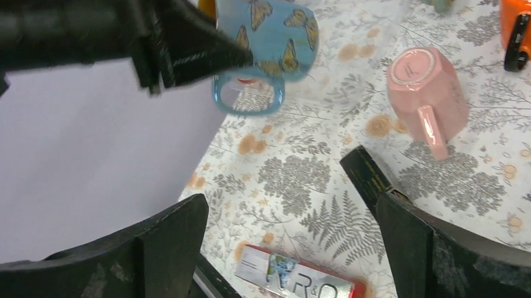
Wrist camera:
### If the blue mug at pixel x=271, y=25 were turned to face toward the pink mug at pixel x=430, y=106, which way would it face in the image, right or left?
right

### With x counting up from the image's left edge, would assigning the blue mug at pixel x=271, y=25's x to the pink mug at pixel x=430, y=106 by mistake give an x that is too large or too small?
too small

